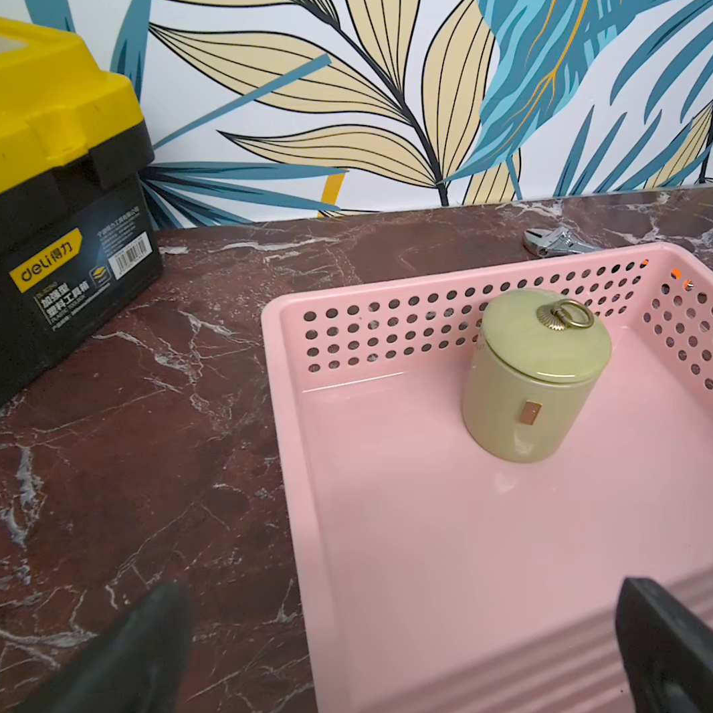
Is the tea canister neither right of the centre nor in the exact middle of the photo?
no
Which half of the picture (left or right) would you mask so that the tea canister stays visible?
left
